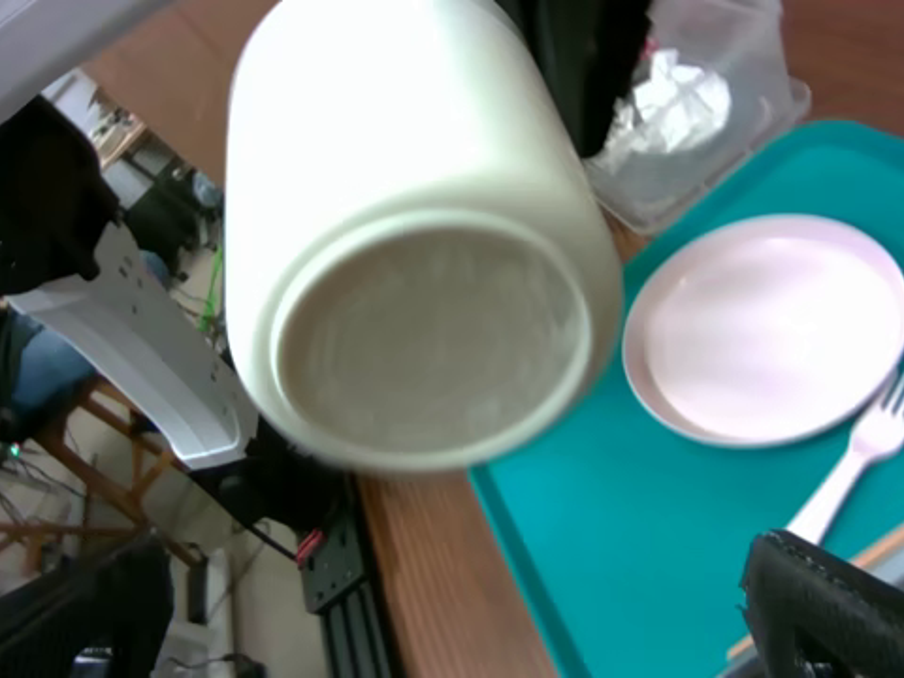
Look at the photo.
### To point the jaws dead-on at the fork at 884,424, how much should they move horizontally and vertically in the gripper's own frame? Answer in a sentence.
The gripper should go 247 millimeters to the right and 122 millimeters down.

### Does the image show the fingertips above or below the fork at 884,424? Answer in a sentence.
The fingertips appear below the fork at 884,424 in the image.

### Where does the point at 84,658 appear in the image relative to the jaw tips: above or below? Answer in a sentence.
In the image, the point at 84,658 is below the jaw tips.

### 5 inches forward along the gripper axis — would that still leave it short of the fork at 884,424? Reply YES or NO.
YES.

